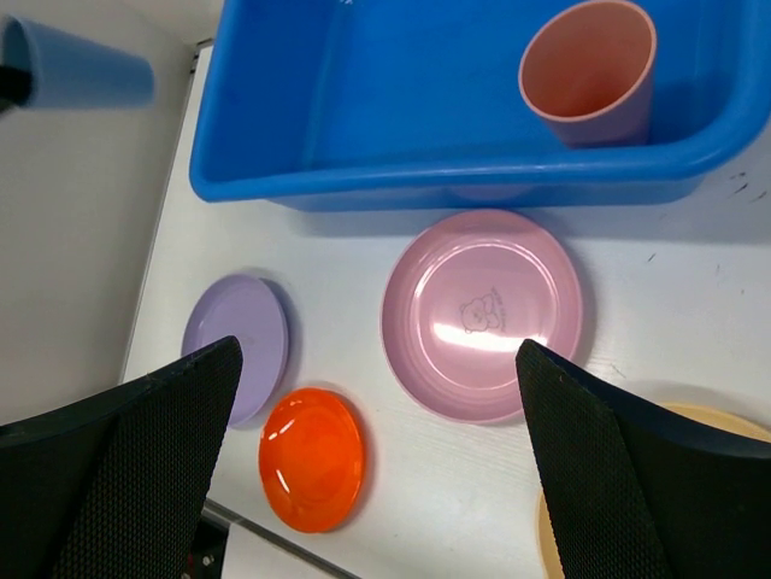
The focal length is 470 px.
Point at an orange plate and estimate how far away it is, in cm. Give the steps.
Position in the image: (311, 443)
Edge pixels: (311, 389), (311, 532)
Size in pixels = 532 - 389 = 143 px
Actual size ≈ 14.9 cm
Distance = focal length * actual size / size in pixels = 470 * 14.9 / 143 = 49.0 cm
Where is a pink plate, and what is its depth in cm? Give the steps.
Position in the image: (486, 282)
Edge pixels: (408, 391), (550, 235)
Size in pixels = sqrt((550 - 408)^2 + (391 - 235)^2) = 211 px
Actual size ≈ 19.9 cm
Distance = focal length * actual size / size in pixels = 470 * 19.9 / 211 = 44.3 cm
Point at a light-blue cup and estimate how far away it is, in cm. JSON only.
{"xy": [78, 72], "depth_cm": 50.0}
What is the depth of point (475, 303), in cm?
46.0
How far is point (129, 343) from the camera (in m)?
0.84
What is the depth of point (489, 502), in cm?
41.8
